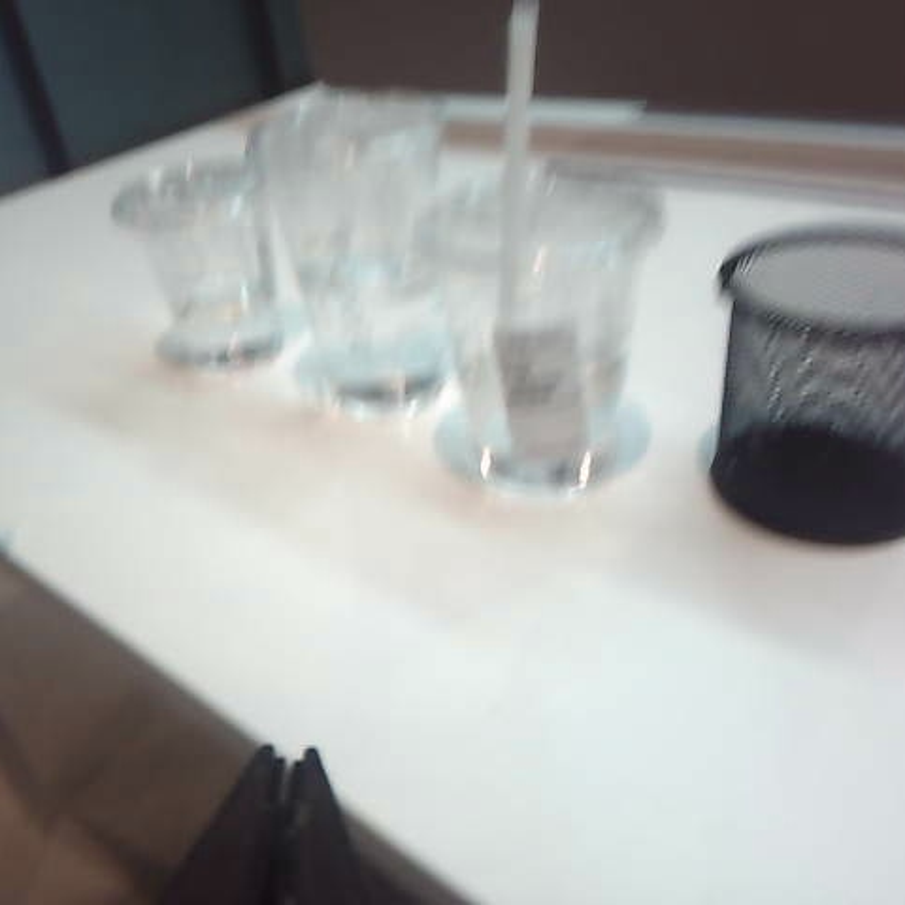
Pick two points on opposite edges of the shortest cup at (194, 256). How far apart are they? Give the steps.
Real size ≈ 12.1 cm
Opposite edges: (178, 165), (215, 367)
Size in pixels = √((215 - 178)² + (367 - 165)²) = 205 px
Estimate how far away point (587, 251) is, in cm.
31.3
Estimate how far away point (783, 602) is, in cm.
31.1
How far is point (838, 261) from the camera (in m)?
0.340
